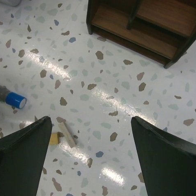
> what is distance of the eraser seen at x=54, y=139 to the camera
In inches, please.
roughly 12.7 inches
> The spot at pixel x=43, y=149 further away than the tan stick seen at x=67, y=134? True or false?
false
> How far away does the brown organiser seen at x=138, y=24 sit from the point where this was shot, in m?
roughly 0.307 metres
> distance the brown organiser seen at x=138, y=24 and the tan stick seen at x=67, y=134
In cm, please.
roughly 25.1 centimetres
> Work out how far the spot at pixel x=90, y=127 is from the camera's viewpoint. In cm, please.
roughly 33.4 centimetres
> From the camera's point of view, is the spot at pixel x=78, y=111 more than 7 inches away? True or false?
true
